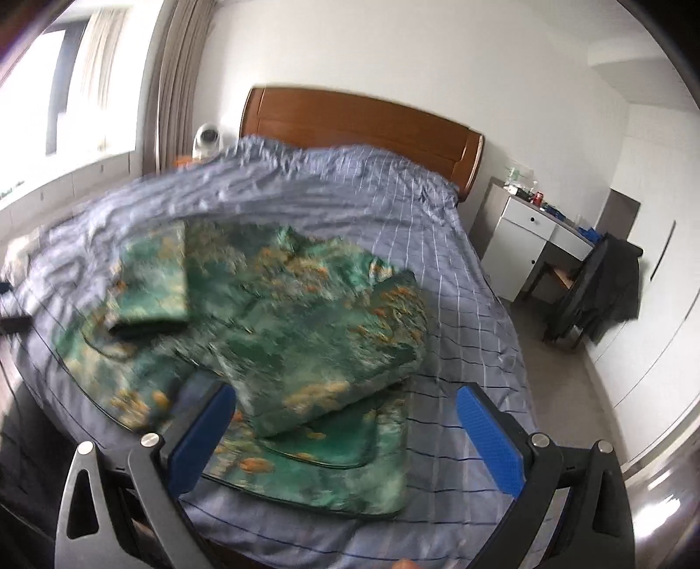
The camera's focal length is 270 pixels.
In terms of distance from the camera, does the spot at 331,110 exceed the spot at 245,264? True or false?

true

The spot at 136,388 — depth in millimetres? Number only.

251

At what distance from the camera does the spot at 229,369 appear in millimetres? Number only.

286

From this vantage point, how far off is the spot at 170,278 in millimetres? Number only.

407

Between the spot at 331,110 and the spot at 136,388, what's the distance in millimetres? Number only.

1990

